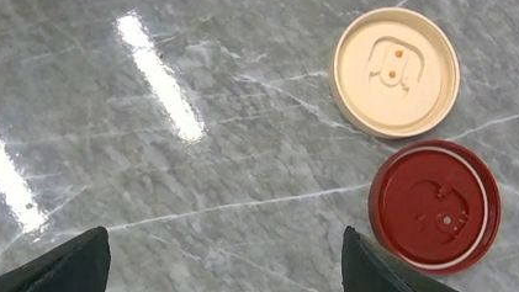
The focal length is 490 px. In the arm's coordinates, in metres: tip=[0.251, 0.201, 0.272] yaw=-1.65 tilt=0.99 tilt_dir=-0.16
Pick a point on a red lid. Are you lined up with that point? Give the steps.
Red lid: pixel (434, 205)
Spot straight below the gripper: (199, 238)
Offset right in the image ≈ 0.210 m
Offset up in the image ≈ 0.030 m
Image right, in the arm's axes = (cos(yaw), sin(yaw)) = (cos(-1.65), sin(-1.65)) = (-0.079, -0.997)
Image up, in the arm's axes = (-sin(yaw), cos(yaw)) = (0.997, -0.079)
Move = offset right × image right + offset up × image up = 0.210 × (-0.079, -0.997) + 0.030 × (0.997, -0.079) = (0.013, -0.212) m
New position = tip + move = (0.251, 0.201) + (0.013, -0.212) = (0.264, -0.011) m
Length of the move = √(0.013² + (-0.212)²) = 0.212 m
Lined up (within 0.02 m)? 0.212 ≥ 0.02, so no
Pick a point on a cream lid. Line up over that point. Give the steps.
Cream lid: pixel (396, 72)
Spot straight below the gripper: (199, 238)
Offset right in the image ≈ 0.177 m
Offset up in the image ≈ 0.151 m
Image right, in the arm's axes = (cos(yaw), sin(yaw)) = (cos(-1.65), sin(-1.65)) = (-0.079, -0.997)
Image up, in the arm's axes = (-sin(yaw), cos(yaw)) = (0.997, -0.079)
Move = offset right × image right + offset up × image up = 0.177 × (-0.079, -0.997) + 0.151 × (0.997, -0.079) = (0.137, -0.188) m
New position = tip + move = (0.251, 0.201) + (0.137, -0.188) = (0.388, 0.013) m
Length of the move = √(0.137² + (-0.188)²) = 0.233 m
Already lined up (within 0.02 m)? 0.233 ≥ 0.02, so no
